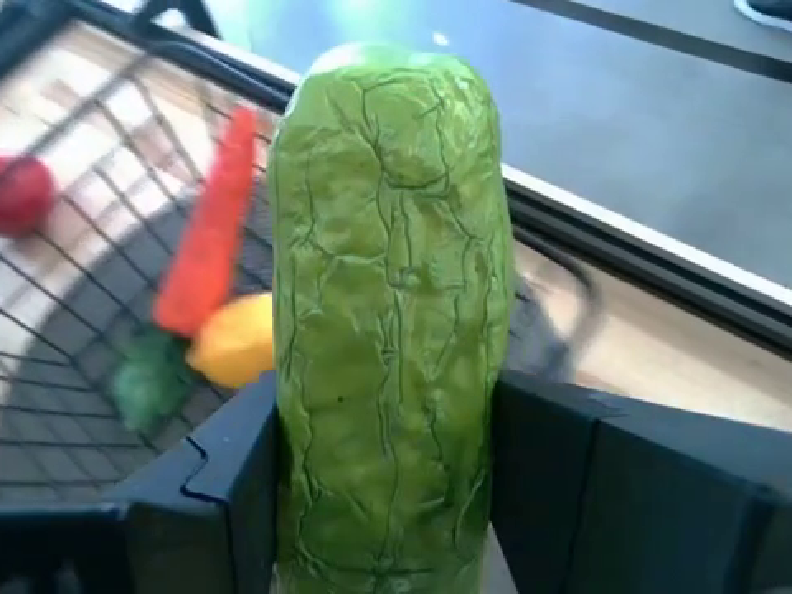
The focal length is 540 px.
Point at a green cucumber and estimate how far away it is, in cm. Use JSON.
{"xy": [391, 281], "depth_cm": 7.9}
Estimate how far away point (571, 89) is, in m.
1.570
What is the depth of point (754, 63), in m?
1.523
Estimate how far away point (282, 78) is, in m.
0.451
